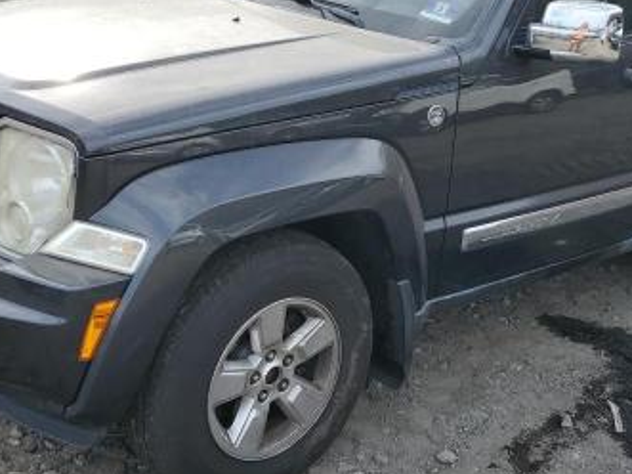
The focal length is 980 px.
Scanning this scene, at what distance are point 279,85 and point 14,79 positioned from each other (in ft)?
2.50

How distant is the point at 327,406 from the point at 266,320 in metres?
0.46

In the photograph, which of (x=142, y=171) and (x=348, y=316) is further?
(x=348, y=316)

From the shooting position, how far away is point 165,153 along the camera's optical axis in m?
2.63

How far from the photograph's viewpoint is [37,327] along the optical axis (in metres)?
2.54

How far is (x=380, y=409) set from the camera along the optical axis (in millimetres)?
3724

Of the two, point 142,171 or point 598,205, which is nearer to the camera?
point 142,171

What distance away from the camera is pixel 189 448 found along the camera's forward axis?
9.44 feet

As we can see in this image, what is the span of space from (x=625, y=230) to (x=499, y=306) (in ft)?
2.41

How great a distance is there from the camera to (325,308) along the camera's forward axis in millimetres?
3047

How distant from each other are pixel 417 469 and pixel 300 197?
114cm

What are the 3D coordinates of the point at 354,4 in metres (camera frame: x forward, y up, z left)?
(3.58, 0.86, -0.14)

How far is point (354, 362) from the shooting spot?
322 centimetres

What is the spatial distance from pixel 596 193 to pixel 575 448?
39.4 inches

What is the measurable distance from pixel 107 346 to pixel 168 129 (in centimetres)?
59

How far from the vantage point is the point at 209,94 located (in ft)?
9.03

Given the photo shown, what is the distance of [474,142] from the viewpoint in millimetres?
3344

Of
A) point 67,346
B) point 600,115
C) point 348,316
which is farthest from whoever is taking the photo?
point 600,115

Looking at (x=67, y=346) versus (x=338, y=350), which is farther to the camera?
(x=338, y=350)

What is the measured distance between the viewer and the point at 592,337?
4.46 m

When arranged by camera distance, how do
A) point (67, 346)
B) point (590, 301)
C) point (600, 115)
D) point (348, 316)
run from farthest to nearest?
point (590, 301)
point (600, 115)
point (348, 316)
point (67, 346)

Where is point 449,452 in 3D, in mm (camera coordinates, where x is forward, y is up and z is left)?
(3520, -756, -474)

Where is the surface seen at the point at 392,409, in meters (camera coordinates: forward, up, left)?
(3.73, -0.65, -0.29)
